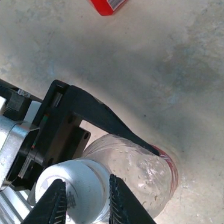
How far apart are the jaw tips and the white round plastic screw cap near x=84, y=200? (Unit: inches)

I'd put it at 0.4 in.

